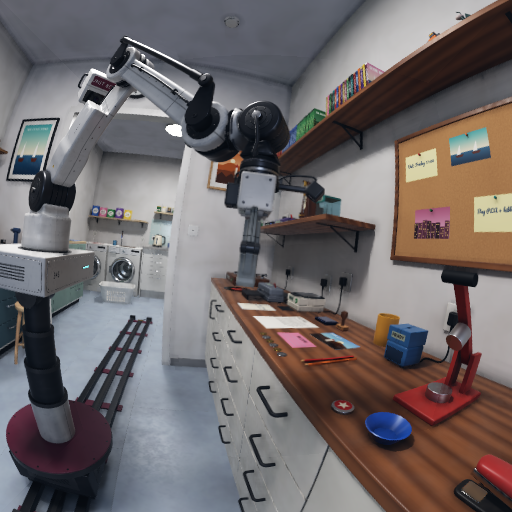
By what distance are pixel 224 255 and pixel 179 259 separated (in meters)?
0.362

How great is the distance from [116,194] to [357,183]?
4.685 m

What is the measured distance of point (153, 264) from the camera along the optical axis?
415.0cm

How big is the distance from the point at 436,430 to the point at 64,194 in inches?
41.24

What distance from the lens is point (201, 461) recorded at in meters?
0.952

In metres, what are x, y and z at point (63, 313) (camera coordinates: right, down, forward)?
(-2.395, 0.715, 2.503)

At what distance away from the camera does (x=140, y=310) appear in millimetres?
3384

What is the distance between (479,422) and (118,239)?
17.234 ft

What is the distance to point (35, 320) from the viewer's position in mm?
576

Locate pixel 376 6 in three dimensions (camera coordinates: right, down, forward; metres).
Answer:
(0.687, -1.423, 0.840)

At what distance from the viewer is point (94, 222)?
14.174ft

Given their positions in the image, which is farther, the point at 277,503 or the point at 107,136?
the point at 107,136

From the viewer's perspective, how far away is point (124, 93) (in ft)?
1.769

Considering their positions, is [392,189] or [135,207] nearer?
[392,189]

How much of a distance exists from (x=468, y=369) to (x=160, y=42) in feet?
8.635

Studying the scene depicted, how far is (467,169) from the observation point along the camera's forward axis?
54.3 centimetres

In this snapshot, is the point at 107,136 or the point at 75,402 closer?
the point at 75,402

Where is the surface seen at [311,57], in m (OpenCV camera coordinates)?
(0.458, -1.638, 1.635)

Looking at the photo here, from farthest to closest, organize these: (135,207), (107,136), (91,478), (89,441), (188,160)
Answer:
(135,207)
(107,136)
(188,160)
(89,441)
(91,478)

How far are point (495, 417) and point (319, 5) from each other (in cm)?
209.5

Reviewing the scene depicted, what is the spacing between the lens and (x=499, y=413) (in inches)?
10.36

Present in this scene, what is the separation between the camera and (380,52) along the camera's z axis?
2.923ft

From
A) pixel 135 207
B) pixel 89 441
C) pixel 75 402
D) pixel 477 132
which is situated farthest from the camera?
pixel 135 207
